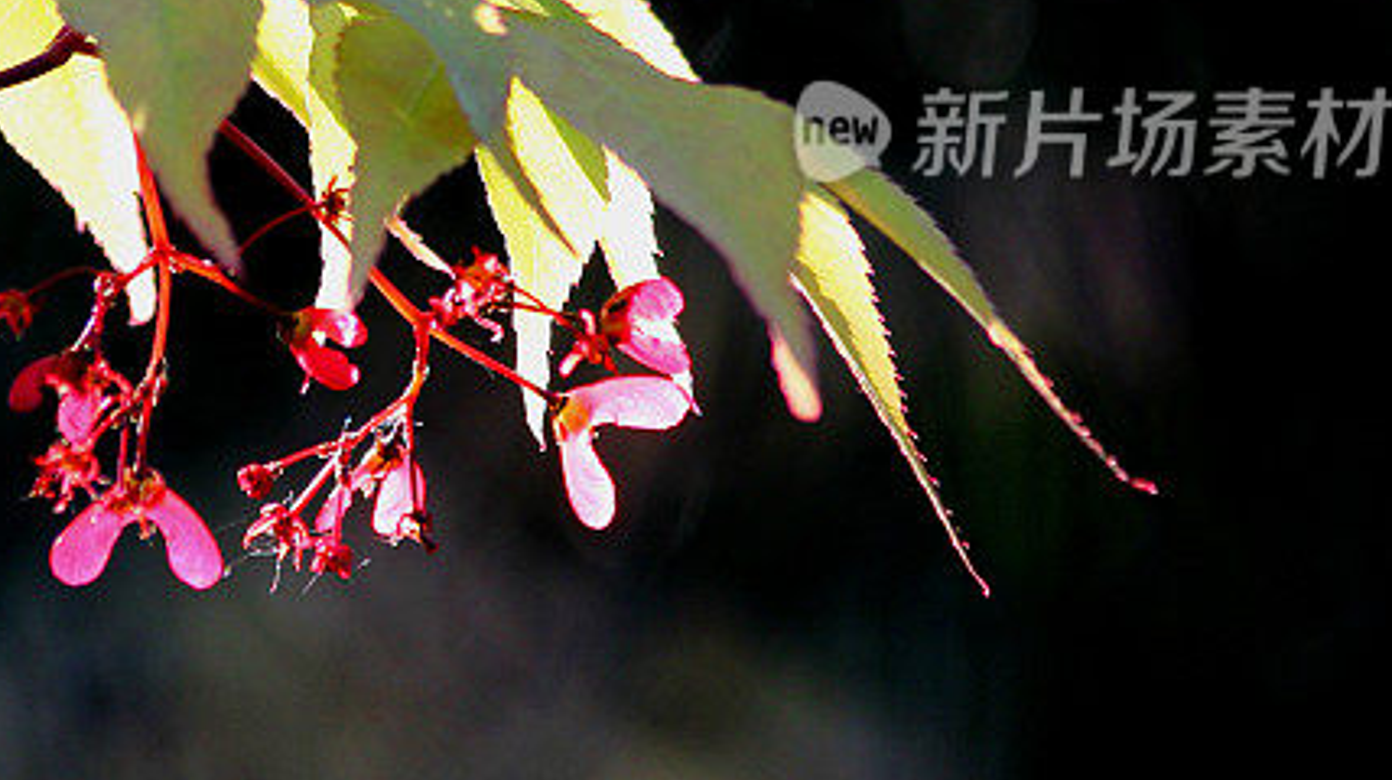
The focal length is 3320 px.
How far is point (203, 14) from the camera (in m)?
0.224
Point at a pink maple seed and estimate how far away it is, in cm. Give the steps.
Pixel: (154, 518)
Edges: (53, 537), (213, 534)
Span in the image = √((213 − 53)² + (537 − 534)²) = 160 px
Actual span ≈ 1.4 cm
Distance from the camera = focal length × actual span / span in the image = 3320 × 1.4 / 160 = 29.1 cm
